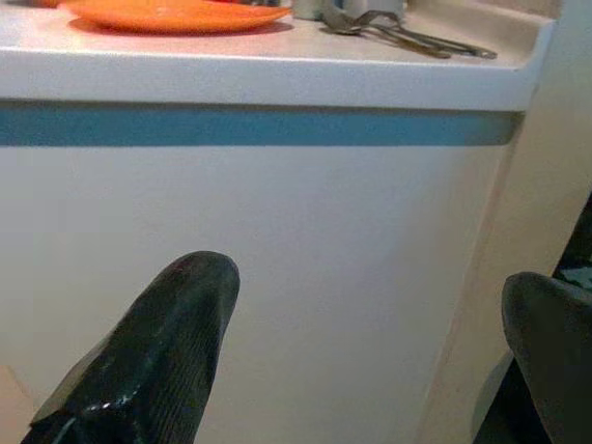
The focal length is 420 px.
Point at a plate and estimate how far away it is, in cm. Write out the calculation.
Location: (180, 20)
Opposite edges: (80, 16), (281, 16)
Span in pixels = 281 − 80 = 201 px
True span ≈ 17.7 cm
Depth = focal length × true span ÷ span in pixels = 420 × 17.7 ÷ 201 = 37.0 cm
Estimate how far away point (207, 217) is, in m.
0.399
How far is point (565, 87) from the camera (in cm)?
34.5
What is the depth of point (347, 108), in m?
0.348
